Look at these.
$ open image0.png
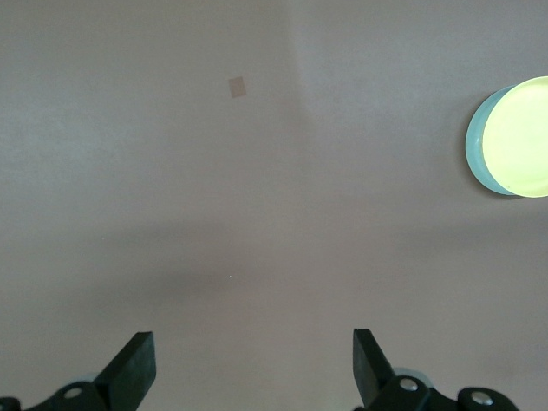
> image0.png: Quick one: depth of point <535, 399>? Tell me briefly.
Roughly 632mm.
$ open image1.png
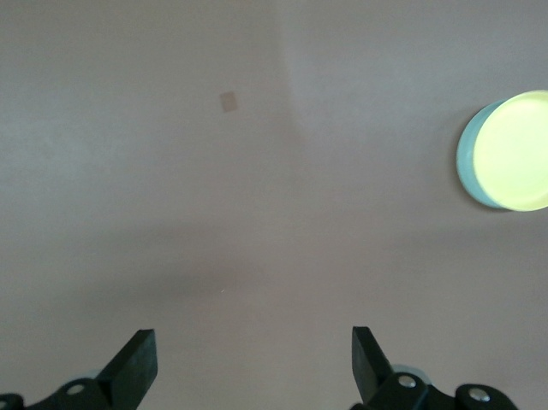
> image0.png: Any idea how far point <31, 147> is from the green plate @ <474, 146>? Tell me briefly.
Roughly 724mm.
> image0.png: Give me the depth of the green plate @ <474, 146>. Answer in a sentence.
It's roughly 536mm from the lens.
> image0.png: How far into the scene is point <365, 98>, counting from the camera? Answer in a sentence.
That's 539mm.
